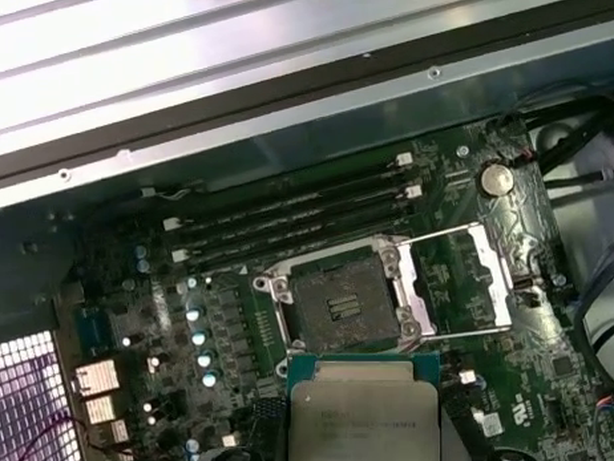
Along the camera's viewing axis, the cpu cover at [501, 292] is 12.3 in out.
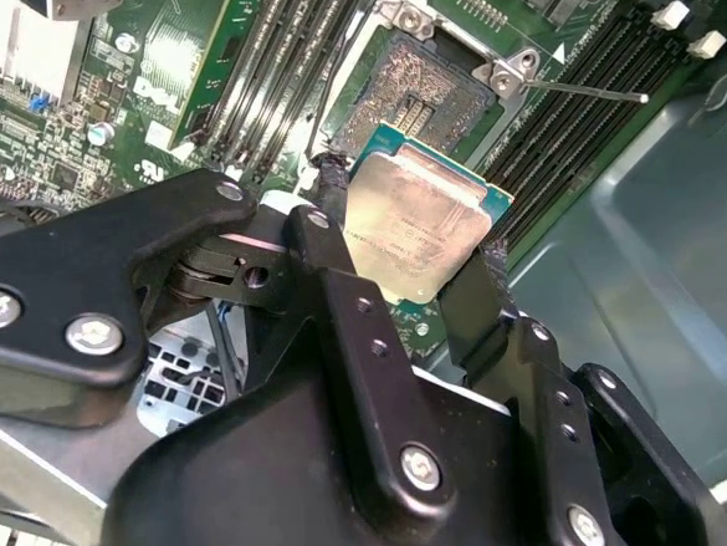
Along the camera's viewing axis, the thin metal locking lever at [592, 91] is 6.3 in out.
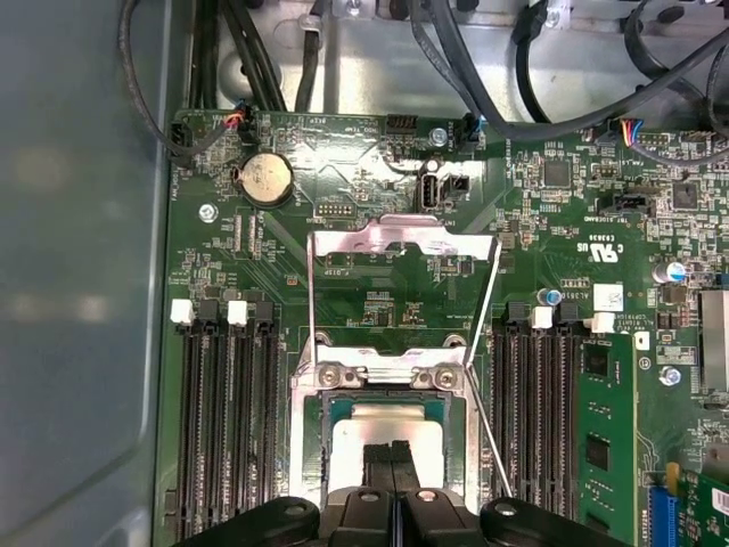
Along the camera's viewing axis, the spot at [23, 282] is 4.1 in out.
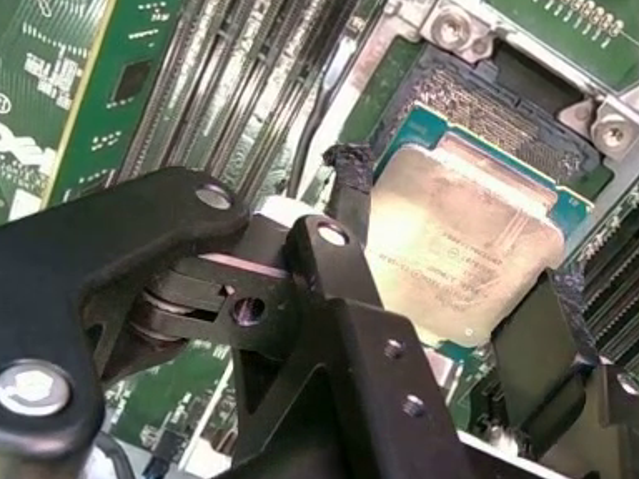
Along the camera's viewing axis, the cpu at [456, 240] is 5.5 in out.
